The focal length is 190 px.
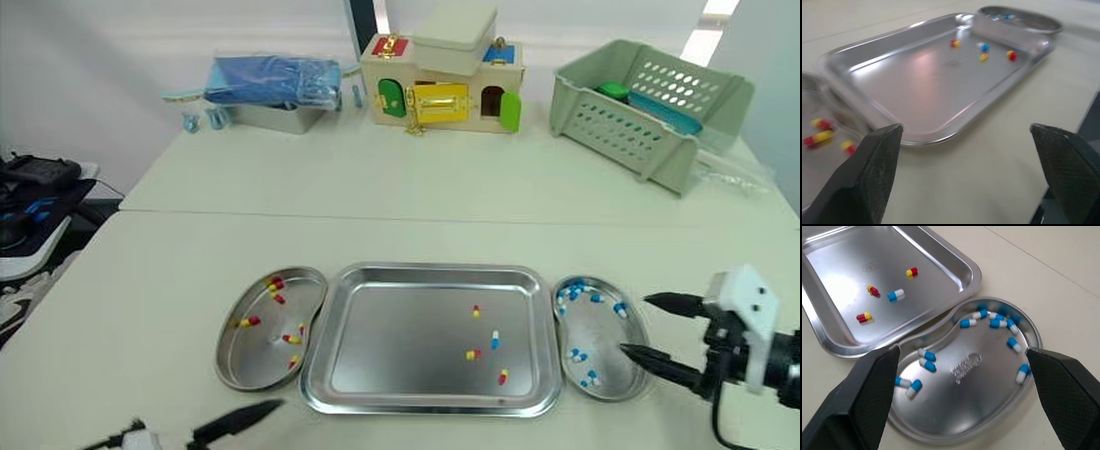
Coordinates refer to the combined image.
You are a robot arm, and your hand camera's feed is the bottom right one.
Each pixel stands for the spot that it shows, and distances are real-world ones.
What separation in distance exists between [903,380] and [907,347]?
3.4 cm

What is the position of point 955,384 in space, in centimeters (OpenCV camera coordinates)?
(0.4, 4.9, 19.5)

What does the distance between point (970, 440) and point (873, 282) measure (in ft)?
0.800

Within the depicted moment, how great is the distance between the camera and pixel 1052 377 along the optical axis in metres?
0.078

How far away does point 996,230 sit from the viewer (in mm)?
340

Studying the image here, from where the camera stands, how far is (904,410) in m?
0.178

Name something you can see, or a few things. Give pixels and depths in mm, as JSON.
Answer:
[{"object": "dish", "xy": [987, 380], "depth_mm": 196}]

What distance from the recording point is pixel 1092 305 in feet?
0.814

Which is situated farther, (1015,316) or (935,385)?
(1015,316)

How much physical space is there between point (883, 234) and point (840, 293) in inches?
6.02

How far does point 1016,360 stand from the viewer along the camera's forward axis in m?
0.208

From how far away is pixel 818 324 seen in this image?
0.200 m

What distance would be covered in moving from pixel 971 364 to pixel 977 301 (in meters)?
0.076

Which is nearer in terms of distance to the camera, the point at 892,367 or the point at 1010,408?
the point at 892,367

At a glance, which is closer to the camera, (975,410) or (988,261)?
(975,410)

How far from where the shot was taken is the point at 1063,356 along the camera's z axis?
8.0 cm

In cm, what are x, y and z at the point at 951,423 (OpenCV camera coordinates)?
(0.0, 7.9, 17.0)

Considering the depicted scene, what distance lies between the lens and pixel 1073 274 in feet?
0.919
